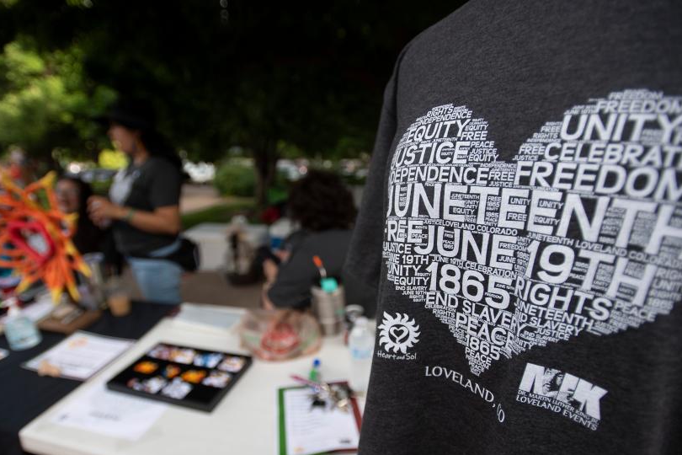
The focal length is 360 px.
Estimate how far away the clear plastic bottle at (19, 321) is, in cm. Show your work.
Opposite edges: (8, 298), (29, 348)
Real size ≈ 22.2 cm
Apparent size = √((29 - 8)² + (348 - 298)²) = 54 px
Distance from the camera = focal length × real size / apparent size = 360 × 22.2 / 54 = 148.0 cm
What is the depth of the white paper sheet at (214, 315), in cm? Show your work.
Opposite edges: (177, 312), (241, 320)
Real size ≈ 29.4 cm
Apparent size = √((241 - 177)² + (320 - 312)²) = 64 px
Distance from the camera = focal length × real size / apparent size = 360 × 29.4 / 64 = 165.4 cm
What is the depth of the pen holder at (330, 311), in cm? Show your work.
Opposite edges: (337, 287), (338, 335)
Real size ≈ 19.8 cm
Apparent size = √((338 - 337)² + (335 - 287)²) = 48 px
Distance from the camera = focal length × real size / apparent size = 360 × 19.8 / 48 = 148.5 cm
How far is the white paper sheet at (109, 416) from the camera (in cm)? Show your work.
Opposite edges: (53, 419), (165, 406)
Real size ≈ 34.2 cm
Apparent size = √((165 - 53)² + (419 - 406)²) = 113 px
Distance from the camera = focal length × real size / apparent size = 360 × 34.2 / 113 = 109.0 cm
